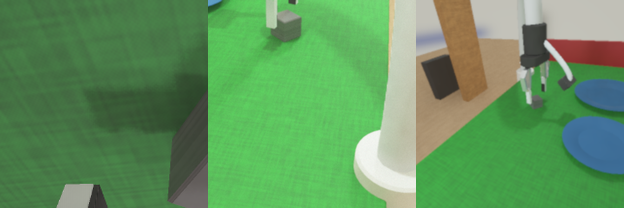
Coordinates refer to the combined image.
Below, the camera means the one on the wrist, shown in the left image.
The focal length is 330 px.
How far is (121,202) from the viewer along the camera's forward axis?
0.583 feet

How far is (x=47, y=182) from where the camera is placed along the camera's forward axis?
0.579ft

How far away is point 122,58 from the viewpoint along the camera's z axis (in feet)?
0.404

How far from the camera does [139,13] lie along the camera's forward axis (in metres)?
0.112
